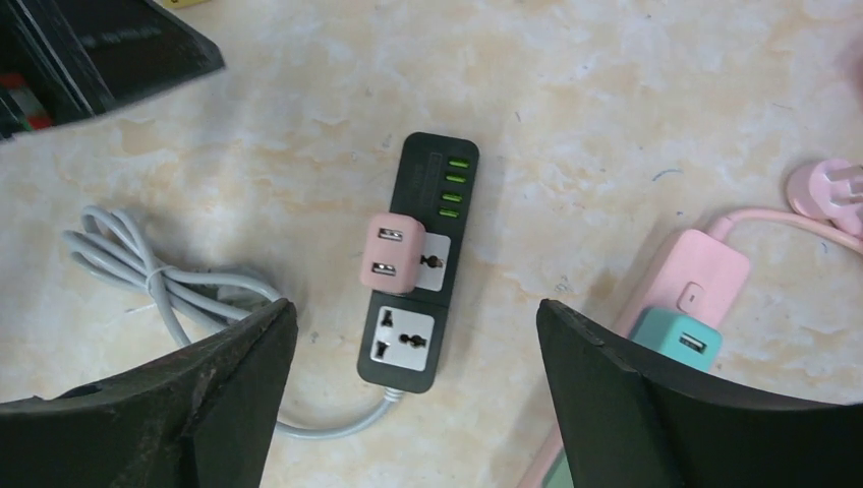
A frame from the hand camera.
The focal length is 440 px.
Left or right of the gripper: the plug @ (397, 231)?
Left
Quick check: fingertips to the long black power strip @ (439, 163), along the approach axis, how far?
0.13 m
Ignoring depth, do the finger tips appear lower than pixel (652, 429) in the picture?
Nope
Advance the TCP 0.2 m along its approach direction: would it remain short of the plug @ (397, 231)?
Nope
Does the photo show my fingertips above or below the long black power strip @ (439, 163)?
Below
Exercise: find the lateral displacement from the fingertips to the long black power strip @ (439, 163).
0.01 m right
